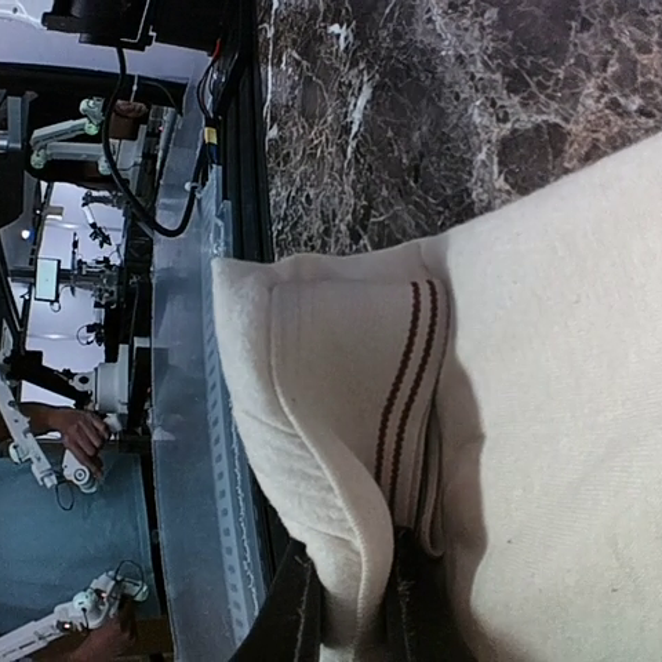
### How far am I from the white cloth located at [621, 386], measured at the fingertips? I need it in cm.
6.7 centimetres

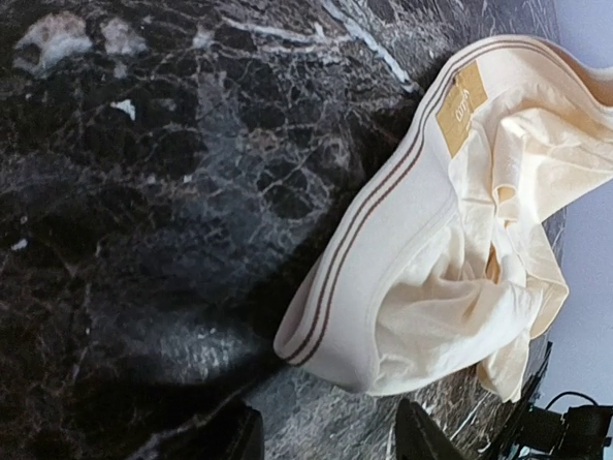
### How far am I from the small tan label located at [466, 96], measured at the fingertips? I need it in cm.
14.7 centimetres

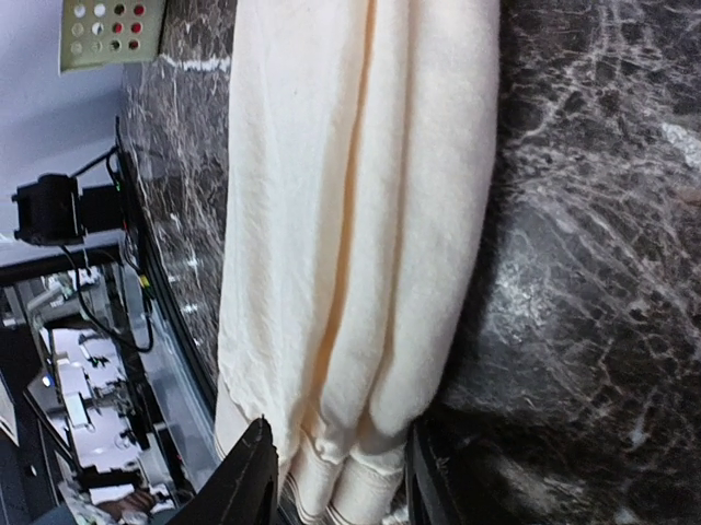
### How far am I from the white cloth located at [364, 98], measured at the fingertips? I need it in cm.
8.7 centimetres

